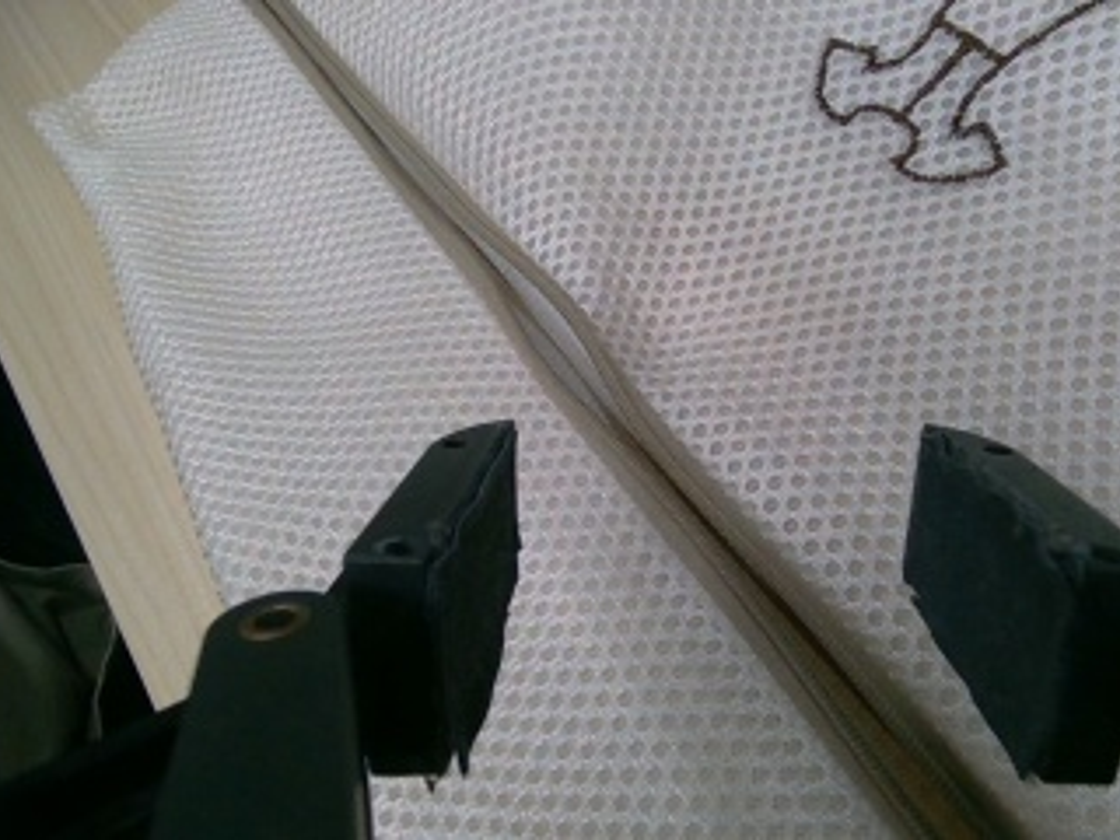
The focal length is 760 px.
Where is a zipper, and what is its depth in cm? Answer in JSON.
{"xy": [911, 775], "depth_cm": 12.0}
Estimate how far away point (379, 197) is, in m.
0.19
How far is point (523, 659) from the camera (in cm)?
14.3
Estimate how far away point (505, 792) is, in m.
0.14
